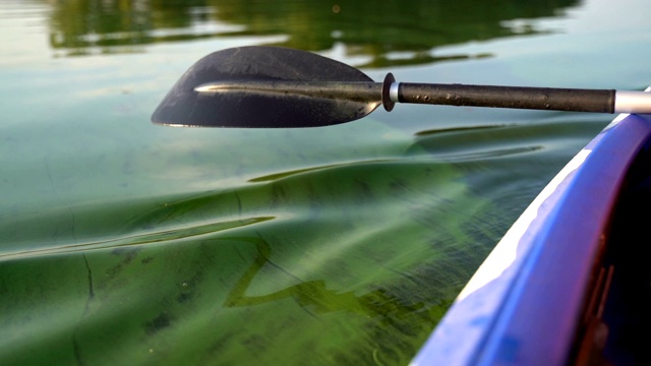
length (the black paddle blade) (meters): 0.44
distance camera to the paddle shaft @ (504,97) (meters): 1.61
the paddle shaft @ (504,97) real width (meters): 0.03
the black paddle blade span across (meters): 0.16
